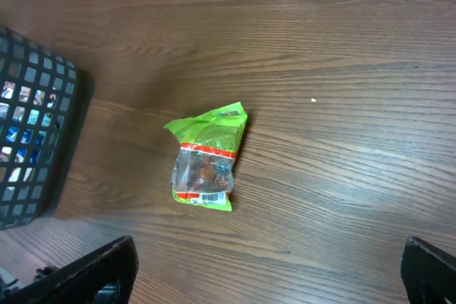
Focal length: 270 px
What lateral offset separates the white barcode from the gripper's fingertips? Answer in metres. 0.08 m left.
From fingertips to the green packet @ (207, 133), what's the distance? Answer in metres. 0.34 m.
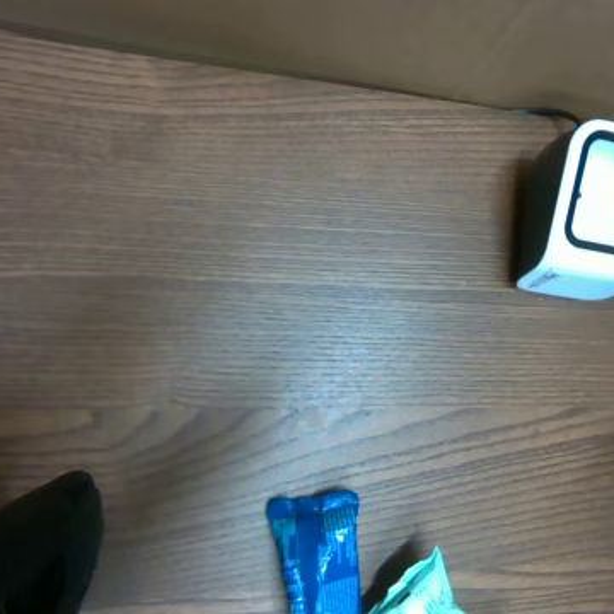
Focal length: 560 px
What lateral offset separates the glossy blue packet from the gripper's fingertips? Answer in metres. 0.05 m left.
